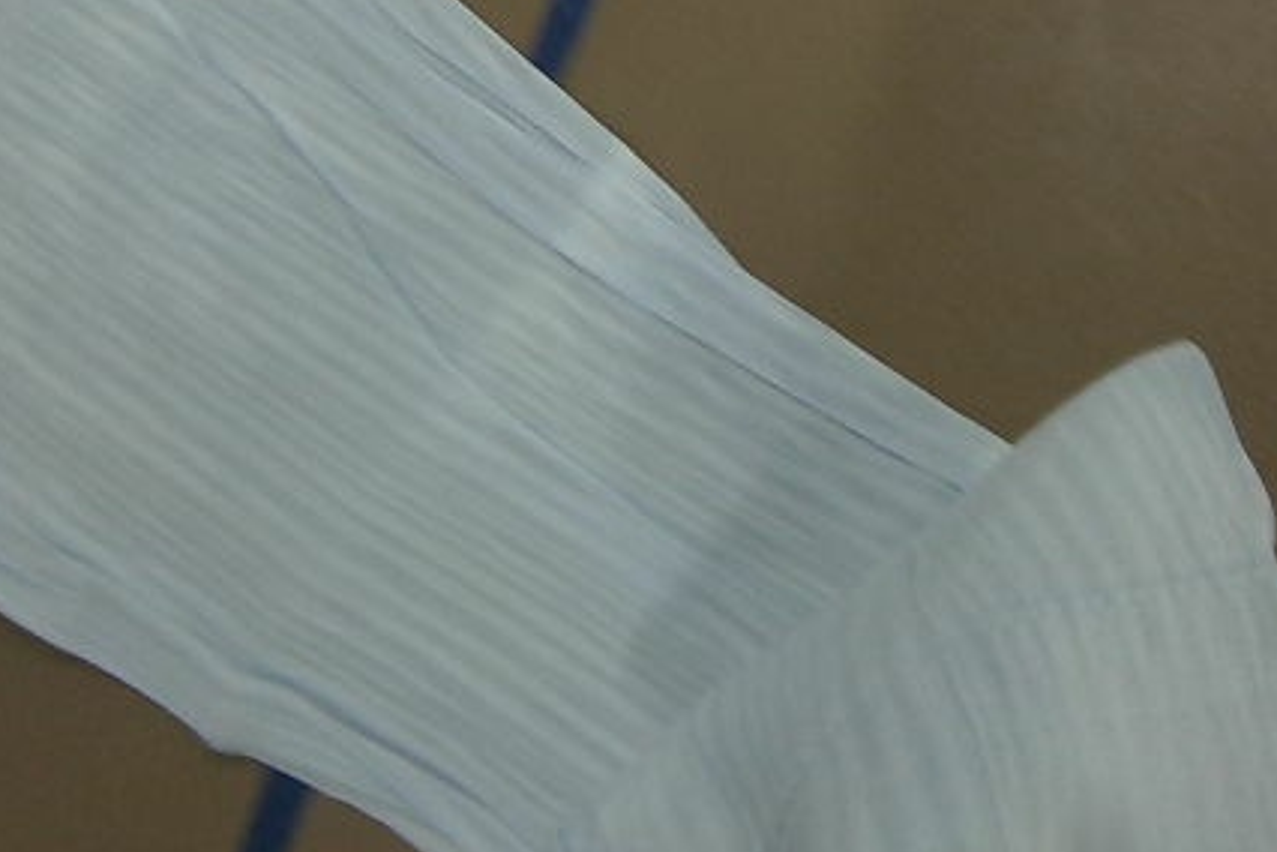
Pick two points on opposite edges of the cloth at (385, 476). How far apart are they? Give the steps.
Physical size ≈ 15.1 cm
Endpoints: (210, 743), (611, 135)
Size in pixels = √((611 − 210)² + (743 − 135)²) = 728 px
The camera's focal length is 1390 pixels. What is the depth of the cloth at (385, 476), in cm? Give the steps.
Depth = focal length × physical size / size in pixels = 1390 × 15.1 / 728 = 28.8 cm
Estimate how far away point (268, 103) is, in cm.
31.6
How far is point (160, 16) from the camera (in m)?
0.324
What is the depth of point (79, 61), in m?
0.326
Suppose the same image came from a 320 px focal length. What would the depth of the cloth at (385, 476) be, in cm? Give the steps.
Depth = focal length × physical size / size in pixels = 320 × 15.1 / 728 = 6.6 cm
